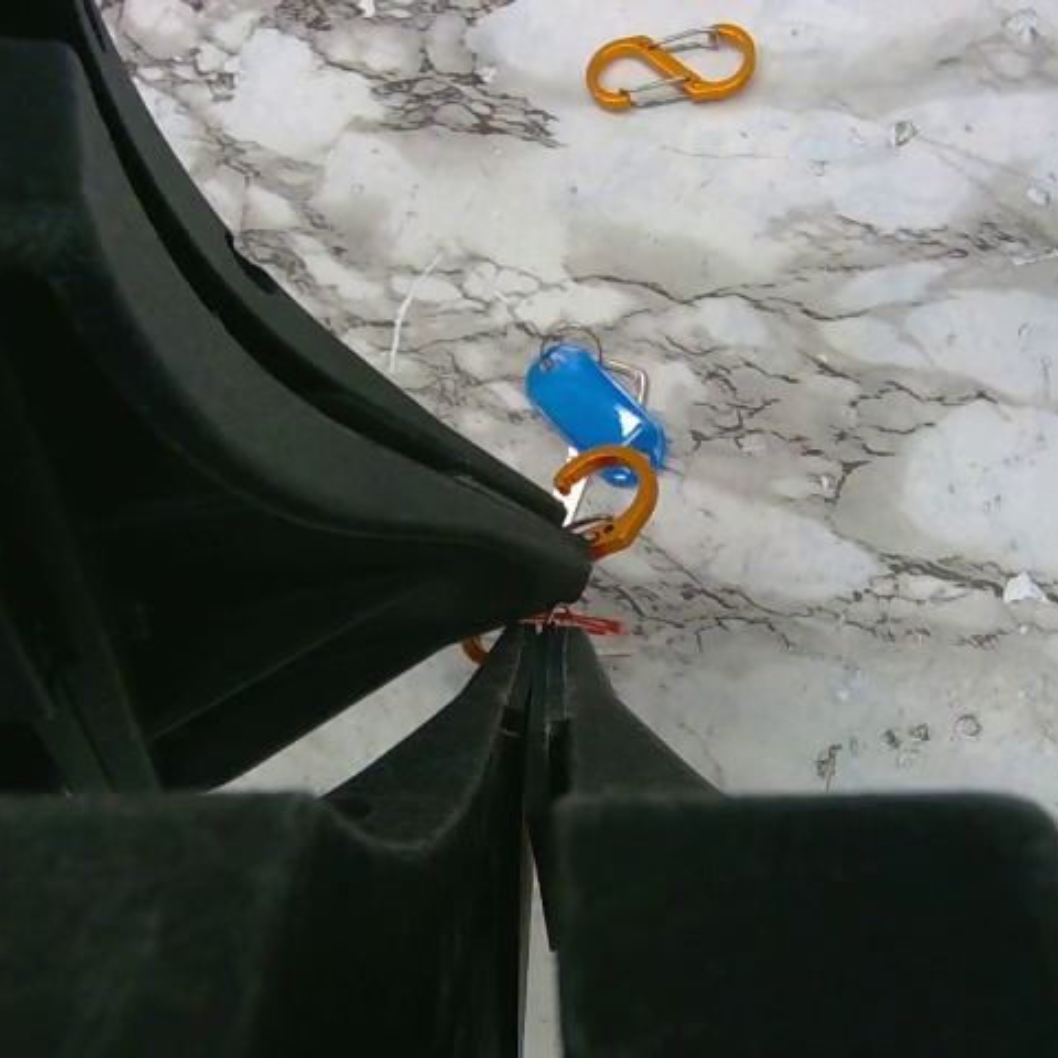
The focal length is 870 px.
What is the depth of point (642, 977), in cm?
3.0
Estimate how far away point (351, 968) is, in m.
0.037
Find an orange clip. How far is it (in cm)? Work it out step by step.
Location: (653, 54)
Endpoints: (586, 75), (755, 58)
Size in pixels = sqrt((755 - 586)^2 + (75 - 58)^2) = 170 px
Physical size ≈ 5.2 cm
Distance = focal length * physical size / size in pixels = 870 * 5.2 / 170 = 26.6 cm
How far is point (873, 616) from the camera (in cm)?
22.7
